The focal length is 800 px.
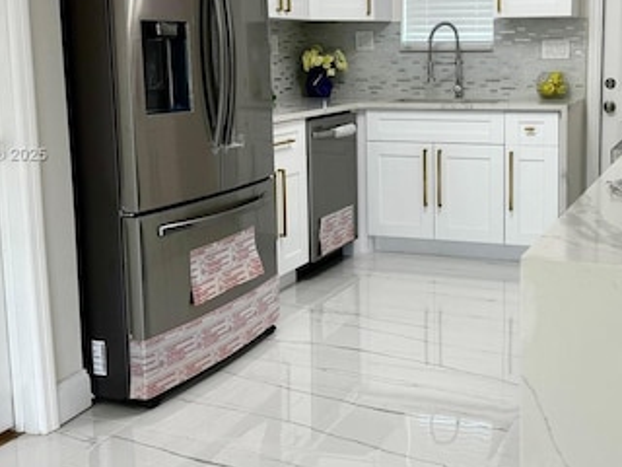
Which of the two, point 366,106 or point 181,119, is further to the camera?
point 366,106

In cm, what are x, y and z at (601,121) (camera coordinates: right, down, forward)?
(179, -69, 475)

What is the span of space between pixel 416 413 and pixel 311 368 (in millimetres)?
574

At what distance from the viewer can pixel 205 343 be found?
312cm

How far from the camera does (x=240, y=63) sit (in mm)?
3163

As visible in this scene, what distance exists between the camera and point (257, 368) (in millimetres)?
3267

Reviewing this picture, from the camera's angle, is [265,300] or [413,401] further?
[265,300]

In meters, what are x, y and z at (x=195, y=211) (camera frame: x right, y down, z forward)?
(-0.41, -0.09, 3.01)

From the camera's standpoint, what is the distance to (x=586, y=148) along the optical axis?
191 inches

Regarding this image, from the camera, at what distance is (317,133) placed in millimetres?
4315

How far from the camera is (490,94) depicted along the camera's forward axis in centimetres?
500

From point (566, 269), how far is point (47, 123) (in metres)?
1.96

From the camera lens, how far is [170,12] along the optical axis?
279 cm

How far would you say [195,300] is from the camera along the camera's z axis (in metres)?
3.04

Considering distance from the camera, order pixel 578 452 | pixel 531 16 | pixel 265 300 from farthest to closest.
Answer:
pixel 531 16 > pixel 265 300 > pixel 578 452

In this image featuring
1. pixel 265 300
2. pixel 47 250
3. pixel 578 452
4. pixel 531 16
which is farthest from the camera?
pixel 531 16

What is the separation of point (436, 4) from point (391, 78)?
1.87 ft

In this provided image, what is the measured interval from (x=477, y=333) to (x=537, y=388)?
7.39 ft

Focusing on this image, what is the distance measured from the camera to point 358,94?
5397 millimetres

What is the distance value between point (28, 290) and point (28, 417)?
0.42 m

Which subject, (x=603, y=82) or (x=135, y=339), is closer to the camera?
(x=135, y=339)

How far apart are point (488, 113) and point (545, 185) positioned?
52 cm

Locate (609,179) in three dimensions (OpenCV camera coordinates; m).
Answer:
(0.73, -0.13, 1.89)
